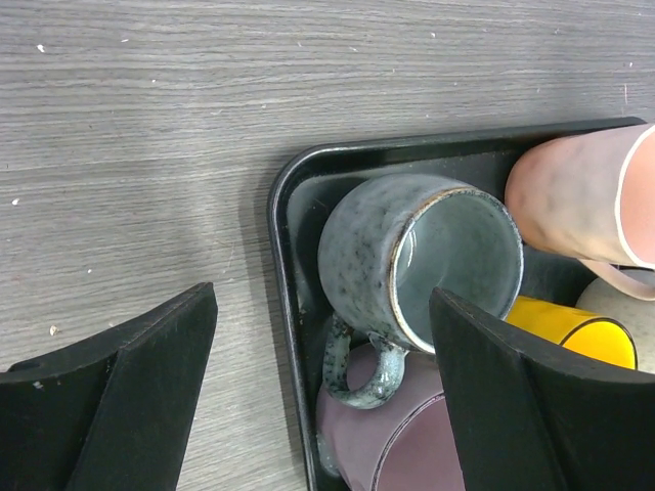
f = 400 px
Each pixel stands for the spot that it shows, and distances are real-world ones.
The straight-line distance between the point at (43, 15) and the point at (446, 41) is 231 millimeters.
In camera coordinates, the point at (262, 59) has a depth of 223 millimeters.
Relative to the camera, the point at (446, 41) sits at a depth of 269 millimeters.
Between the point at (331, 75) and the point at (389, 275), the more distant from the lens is the point at (331, 75).
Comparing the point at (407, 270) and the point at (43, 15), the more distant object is the point at (407, 270).
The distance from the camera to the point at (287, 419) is 255 millimeters.
